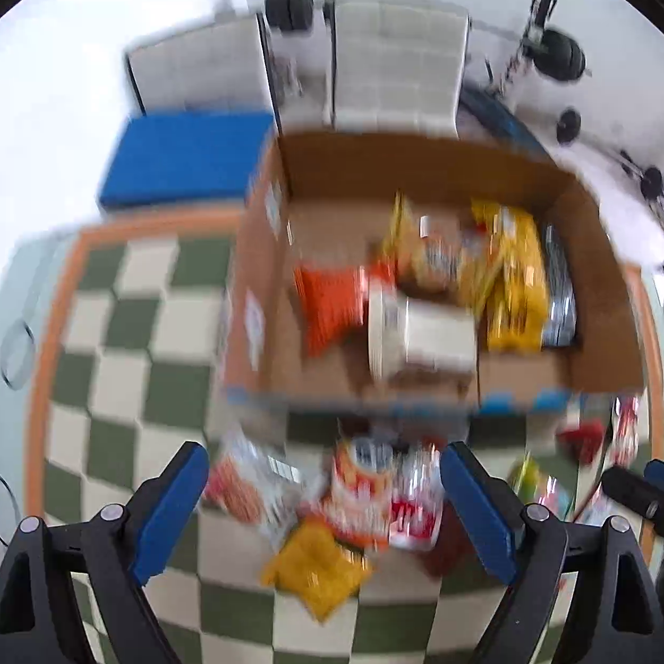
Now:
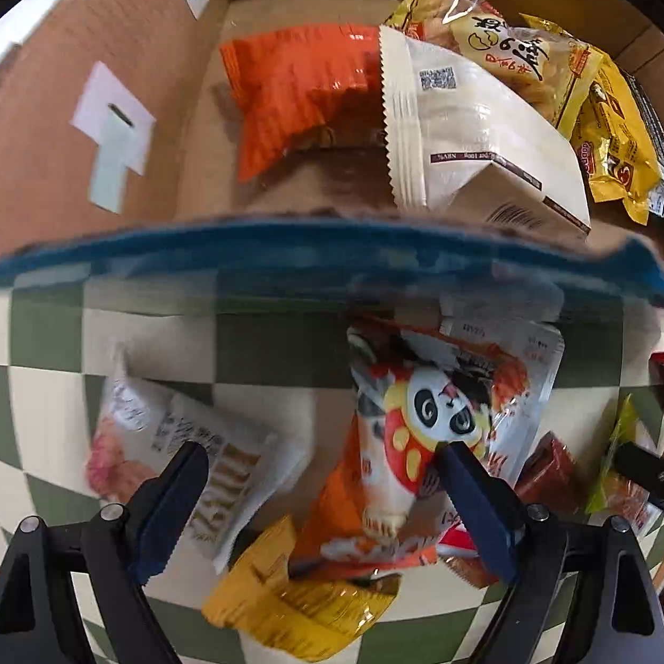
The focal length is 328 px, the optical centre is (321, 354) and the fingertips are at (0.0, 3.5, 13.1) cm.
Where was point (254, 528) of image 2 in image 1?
[295, 525]
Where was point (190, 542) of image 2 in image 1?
[267, 530]
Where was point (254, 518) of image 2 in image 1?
[296, 519]
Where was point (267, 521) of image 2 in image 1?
[302, 521]
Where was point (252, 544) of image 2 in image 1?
[294, 534]
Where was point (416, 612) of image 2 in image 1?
[393, 592]
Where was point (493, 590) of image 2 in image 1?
[448, 583]
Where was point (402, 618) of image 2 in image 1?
[383, 596]
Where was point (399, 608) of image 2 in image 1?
[379, 585]
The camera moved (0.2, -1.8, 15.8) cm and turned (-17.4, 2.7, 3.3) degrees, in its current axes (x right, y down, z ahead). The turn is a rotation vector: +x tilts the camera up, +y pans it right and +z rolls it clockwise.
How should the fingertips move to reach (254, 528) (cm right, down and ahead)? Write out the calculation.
In image 1: (295, 525)
Lens distortion: large, but it mostly cancels out here
Corrected for the turn = (295, 525) rotated by (17.4, -2.7, -3.3) degrees = (289, 415)
Disparity in y = 415 - 528 = -113 px
Pixels from centre = 415 - 354 = 61 px
Depth = (focal length * move down - pixels from centre * move ahead) / disparity = (328 * (-1.8) - 61 * 15.8) / (-113) = (-590.4 - 963.8) / (-113) = -1554.2 / (-113) = 13.8 cm
Right of the camera ≈ -3.2 cm
Down from the camera ≈ 8.4 cm
From the fingertips = (right, down, depth) - fingertips = (-3.2, 8.4, 13.8) - (0.0, 3.5, 13.1) = (-3.2, 4.9, 0.7) cm
Would the fingertips close on that exact spot? no
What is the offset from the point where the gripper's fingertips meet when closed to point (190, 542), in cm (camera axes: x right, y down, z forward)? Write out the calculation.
In image 1: (267, 530)
Lens distortion: large, but it mostly cancels out here
Corrected for the turn = (267, 530) rotated by (17.4, -2.7, -3.3) degrees = (264, 420)
Disparity in y = 420 - 542 = -122 px
Pixels from centre = 420 - 354 = 66 px
Depth = (focal length * move down - pixels from centre * move ahead) / disparity = (328 * (-1.8) - 66 * 15.8) / (-122) = (-590.4 - 1042.8) / (-122) = -1633.2 / (-122) = 13.4 cm
Right of the camera ≈ -6.5 cm
Down from the camera ≈ 9.4 cm
From the fingertips = (right, down, depth) - fingertips = (-6.5, 9.4, 13.4) - (0.0, 3.5, 13.1) = (-6.5, 5.9, 0.3) cm
Would the fingertips close on that exact spot? no
